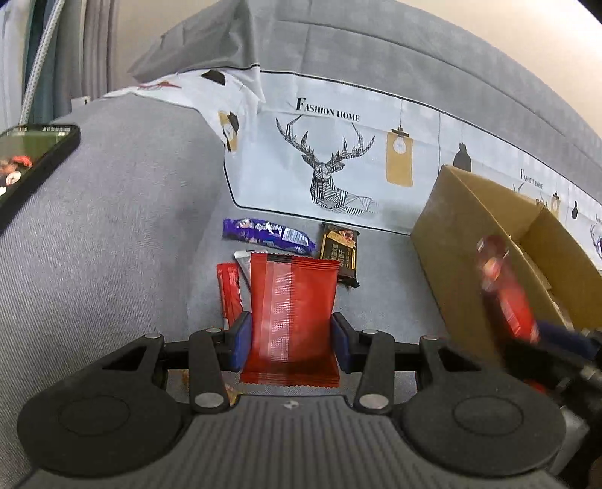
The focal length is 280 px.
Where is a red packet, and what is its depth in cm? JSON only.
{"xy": [293, 291], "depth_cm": 15.4}
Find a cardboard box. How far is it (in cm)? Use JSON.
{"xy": [467, 207], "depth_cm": 29.3}
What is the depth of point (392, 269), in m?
0.359
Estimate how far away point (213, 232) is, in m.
0.319
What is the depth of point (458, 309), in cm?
28.3
